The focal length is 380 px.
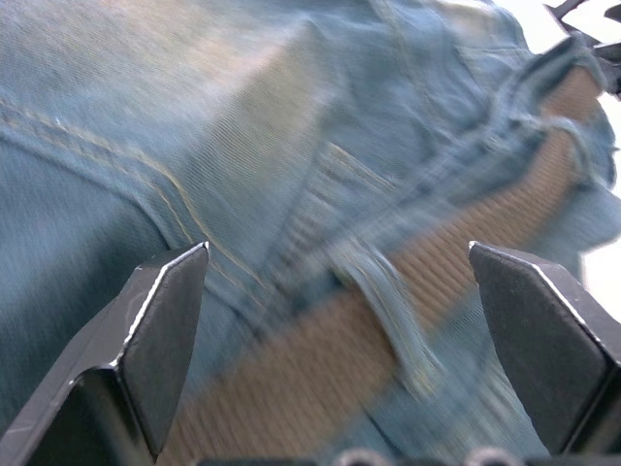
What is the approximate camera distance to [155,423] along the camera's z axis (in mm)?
68

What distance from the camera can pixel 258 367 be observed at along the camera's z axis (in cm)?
11.1

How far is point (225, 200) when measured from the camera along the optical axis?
0.420 feet

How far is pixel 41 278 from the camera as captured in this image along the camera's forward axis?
3.54 inches

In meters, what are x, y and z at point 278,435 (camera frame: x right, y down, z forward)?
(-0.007, 0.056, 0.102)

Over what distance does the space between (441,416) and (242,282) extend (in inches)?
3.08

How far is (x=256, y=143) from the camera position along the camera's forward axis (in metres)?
0.145

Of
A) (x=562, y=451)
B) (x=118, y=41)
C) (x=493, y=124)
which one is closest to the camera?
(x=562, y=451)

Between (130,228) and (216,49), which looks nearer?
(130,228)

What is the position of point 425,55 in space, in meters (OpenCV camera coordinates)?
(0.074, -0.105, 0.233)

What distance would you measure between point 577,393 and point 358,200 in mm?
109

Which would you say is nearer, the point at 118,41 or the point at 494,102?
the point at 118,41

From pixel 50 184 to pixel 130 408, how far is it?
72mm

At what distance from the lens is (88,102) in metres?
0.123

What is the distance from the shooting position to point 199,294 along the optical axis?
92mm

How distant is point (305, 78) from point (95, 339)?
150 millimetres

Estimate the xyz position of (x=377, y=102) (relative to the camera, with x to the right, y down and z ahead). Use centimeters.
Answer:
(3.8, -6.6, 20.0)

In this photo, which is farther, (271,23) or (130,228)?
(271,23)

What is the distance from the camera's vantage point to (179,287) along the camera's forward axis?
0.259 feet

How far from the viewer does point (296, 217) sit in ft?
0.474

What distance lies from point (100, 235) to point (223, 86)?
3.09 inches

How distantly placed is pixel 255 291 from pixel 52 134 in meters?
0.076

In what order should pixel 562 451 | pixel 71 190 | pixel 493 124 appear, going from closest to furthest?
pixel 562 451 → pixel 71 190 → pixel 493 124
